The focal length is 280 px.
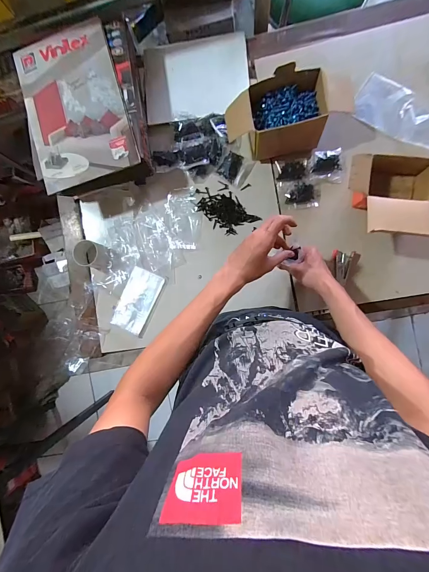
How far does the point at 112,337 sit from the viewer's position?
2.224ft

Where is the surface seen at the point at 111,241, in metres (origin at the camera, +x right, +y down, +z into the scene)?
(-0.248, -0.108, 0.672)

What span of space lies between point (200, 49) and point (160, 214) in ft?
1.346

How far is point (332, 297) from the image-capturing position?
0.483 meters

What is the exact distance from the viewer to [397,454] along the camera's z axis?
0.697 ft

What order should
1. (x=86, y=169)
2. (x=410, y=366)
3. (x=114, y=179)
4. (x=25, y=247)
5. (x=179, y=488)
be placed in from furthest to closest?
(x=25, y=247), (x=114, y=179), (x=86, y=169), (x=410, y=366), (x=179, y=488)

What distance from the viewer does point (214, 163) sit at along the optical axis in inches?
25.46

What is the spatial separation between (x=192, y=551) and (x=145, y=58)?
2.915 ft

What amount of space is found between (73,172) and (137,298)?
29.8 centimetres

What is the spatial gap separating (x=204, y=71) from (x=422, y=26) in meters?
0.471

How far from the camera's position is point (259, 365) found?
1.038 feet

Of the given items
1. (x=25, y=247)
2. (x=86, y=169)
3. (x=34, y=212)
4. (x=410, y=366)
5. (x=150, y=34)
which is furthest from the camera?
(x=25, y=247)

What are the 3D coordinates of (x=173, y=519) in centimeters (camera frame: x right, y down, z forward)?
(-2.5, 14.1, 16.8)

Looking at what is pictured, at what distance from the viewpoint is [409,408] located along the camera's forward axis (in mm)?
342

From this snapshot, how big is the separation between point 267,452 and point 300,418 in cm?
5.8

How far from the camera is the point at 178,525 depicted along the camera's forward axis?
0.164m

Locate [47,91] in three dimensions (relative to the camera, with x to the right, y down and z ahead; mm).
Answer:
(-353, -411, 593)

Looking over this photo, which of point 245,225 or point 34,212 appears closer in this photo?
point 245,225

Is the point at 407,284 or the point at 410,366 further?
the point at 407,284

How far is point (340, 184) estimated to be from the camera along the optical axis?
63.1 centimetres

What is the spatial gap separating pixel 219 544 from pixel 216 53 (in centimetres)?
87.5

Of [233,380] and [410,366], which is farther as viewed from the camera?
[410,366]

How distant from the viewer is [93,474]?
0.239 metres
